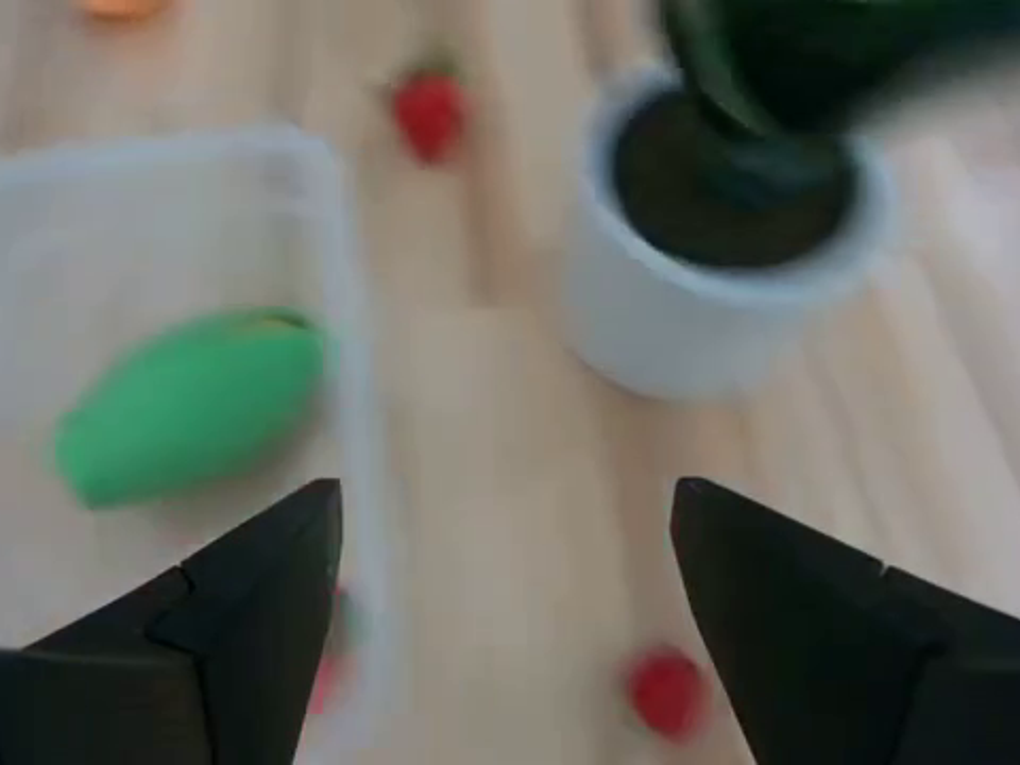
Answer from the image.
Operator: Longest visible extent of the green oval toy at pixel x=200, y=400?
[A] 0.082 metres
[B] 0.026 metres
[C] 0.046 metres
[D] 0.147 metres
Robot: A
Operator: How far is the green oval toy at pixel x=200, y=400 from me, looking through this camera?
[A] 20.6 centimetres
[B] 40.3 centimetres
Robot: A
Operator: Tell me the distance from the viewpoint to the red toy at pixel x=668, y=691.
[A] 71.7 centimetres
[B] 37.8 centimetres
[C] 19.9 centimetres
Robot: C
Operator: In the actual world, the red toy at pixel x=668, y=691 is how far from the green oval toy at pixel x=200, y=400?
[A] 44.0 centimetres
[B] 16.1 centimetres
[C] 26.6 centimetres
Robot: B
